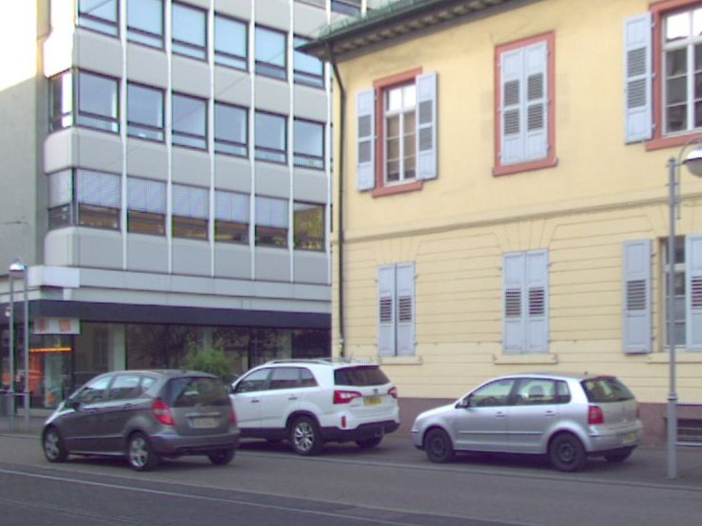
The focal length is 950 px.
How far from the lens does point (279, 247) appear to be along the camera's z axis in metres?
38.4

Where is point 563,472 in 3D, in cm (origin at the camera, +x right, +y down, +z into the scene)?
(314, 298, 1359)

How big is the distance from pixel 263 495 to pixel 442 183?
35.4ft

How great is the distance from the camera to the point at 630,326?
17.1m

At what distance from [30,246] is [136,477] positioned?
20.9 m

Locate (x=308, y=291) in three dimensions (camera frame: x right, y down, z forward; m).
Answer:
(-1.62, 1.14, 38.09)

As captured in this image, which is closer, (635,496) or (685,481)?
(635,496)

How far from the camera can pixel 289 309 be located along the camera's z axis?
1484 inches

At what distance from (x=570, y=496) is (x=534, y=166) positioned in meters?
8.98

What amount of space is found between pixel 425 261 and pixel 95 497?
37.3ft

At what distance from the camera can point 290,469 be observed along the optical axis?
15.5 m

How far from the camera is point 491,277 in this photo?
63.9 feet

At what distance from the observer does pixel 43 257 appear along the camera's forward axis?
33288 millimetres

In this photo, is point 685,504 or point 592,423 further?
point 592,423

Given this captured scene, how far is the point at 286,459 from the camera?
17.1m

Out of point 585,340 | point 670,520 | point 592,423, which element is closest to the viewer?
point 670,520

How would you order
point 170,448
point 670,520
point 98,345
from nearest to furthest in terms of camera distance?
1. point 670,520
2. point 170,448
3. point 98,345

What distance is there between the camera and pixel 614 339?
1742 centimetres

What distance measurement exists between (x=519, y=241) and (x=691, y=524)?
34.4 ft

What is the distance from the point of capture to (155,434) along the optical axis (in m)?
14.7

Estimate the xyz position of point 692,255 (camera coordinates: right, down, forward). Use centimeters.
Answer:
(741, -16, 2025)

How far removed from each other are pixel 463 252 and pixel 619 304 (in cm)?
388

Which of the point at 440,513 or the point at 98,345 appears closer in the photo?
the point at 440,513
